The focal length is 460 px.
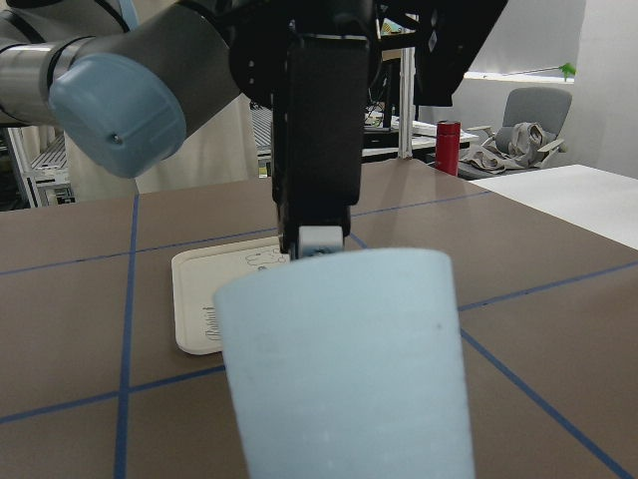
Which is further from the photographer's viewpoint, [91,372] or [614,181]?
[614,181]

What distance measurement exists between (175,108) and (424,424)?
217 mm

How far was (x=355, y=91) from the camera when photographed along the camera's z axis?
0.171 meters

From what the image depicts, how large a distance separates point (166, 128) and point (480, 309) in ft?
1.629

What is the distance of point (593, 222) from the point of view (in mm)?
1154

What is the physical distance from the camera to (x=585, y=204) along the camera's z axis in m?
1.278

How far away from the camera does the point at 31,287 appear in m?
0.746

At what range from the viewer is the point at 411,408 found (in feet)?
0.403

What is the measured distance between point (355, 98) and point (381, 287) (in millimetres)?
82

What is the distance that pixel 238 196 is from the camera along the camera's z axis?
1.152 m

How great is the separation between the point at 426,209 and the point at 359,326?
0.915m

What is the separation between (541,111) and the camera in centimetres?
289.9

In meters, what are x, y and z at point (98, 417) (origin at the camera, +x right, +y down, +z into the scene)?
(-0.227, 0.183, 0.470)

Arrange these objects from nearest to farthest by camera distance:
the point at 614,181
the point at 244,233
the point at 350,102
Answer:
1. the point at 350,102
2. the point at 244,233
3. the point at 614,181

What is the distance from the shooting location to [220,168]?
1.857 metres

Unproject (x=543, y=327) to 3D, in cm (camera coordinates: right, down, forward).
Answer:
(28.0, 11.2, 57.6)

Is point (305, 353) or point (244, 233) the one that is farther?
point (244, 233)

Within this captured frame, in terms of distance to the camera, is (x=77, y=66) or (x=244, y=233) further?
(x=244, y=233)

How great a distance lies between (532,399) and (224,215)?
73.5 centimetres

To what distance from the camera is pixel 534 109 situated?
2939mm

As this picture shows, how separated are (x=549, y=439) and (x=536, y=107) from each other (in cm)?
294.3

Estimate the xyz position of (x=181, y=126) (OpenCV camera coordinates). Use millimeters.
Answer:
(-81, -66, 270)

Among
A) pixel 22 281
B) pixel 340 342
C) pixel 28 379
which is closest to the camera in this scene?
pixel 340 342
